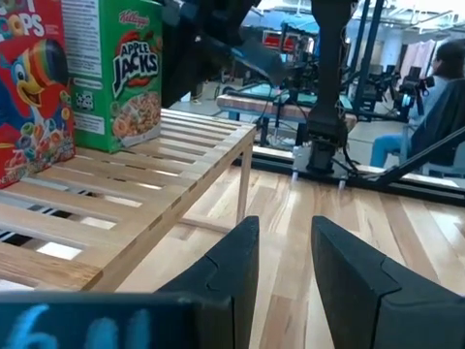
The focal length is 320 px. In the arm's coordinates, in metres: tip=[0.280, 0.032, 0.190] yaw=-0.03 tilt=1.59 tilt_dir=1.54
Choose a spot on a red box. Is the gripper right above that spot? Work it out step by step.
Red box: at (10, 102)
Where the gripper would land: (276, 313)
Offset right in the image ≈ -0.158 m
Offset up in the image ≈ 0.083 m
Image right, in the arm's axes = (cos(yaw), sin(yaw)) = (cos(-0.03), sin(-0.03)) = (1.000, -0.030)
Image up, in the arm's axes = (-sin(yaw), cos(yaw)) = (0.030, 1.000)
Move = offset right × image right + offset up × image up = -0.158 × (1.000, -0.030) + 0.083 × (0.030, 1.000) = (-0.156, 0.088) m
Target = tip + move = (0.280, 0.032) + (-0.156, 0.088) = (0.124, 0.120) m
Length of the move = √((-0.156)² + 0.088²) = 0.179 m
Lined up (within 0.02 m)? 0.179 ≥ 0.02, so no
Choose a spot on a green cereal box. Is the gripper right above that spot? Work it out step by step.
Green cereal box: at (113, 27)
Where the gripper would land: (276, 313)
Offset right in the image ≈ -0.130 m
Offset up in the image ≈ 0.157 m
Image right, in the arm's axes = (cos(yaw), sin(yaw)) = (cos(-0.03), sin(-0.03)) = (1.000, -0.030)
Image up, in the arm's axes = (-sin(yaw), cos(yaw)) = (0.030, 1.000)
Move = offset right × image right + offset up × image up = -0.130 × (1.000, -0.030) + 0.157 × (0.030, 1.000) = (-0.125, 0.161) m
Target = tip + move = (0.280, 0.032) + (-0.125, 0.161) = (0.155, 0.193) m
Length of the move = √((-0.125)² + 0.161²) = 0.204 m
Lined up (within 0.02 m)? 0.204 ≥ 0.02, so no
